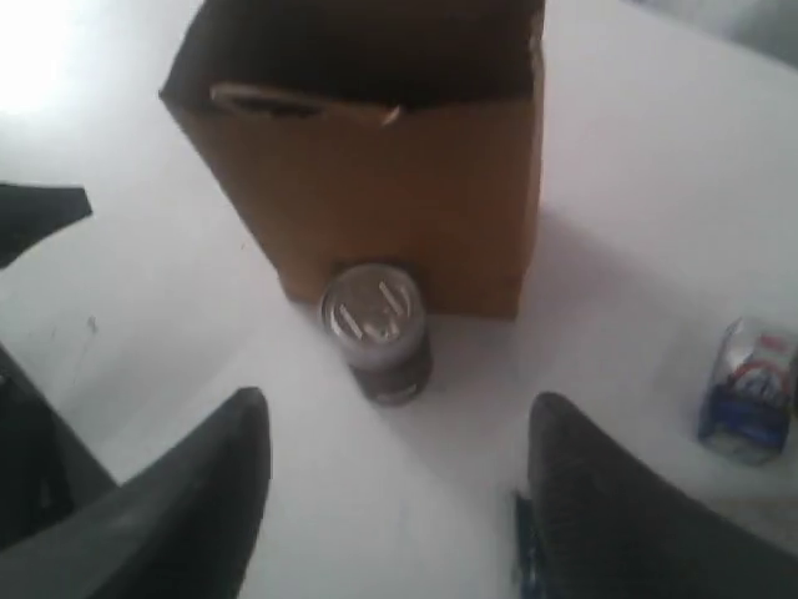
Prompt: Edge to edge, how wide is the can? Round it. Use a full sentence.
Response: The can is roughly 6 cm across.

